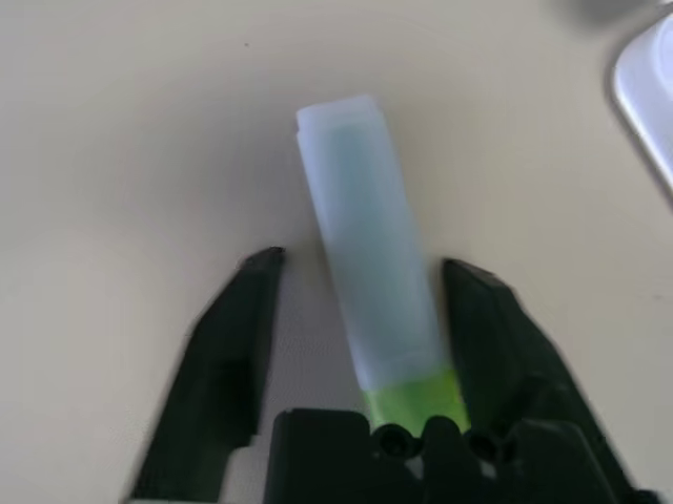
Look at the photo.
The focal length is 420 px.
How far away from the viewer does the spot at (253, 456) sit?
about 11.2 cm

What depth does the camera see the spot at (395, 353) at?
about 10.0 cm

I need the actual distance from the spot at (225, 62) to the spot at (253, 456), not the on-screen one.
about 11.0 cm

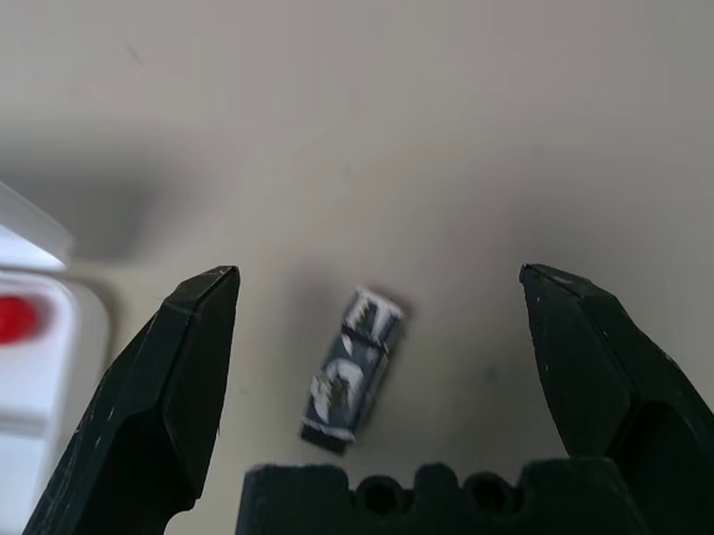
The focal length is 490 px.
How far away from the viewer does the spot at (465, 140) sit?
about 16.6 cm

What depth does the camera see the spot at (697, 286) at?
about 15.1 cm

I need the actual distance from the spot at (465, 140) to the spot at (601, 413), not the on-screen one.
about 10.6 cm

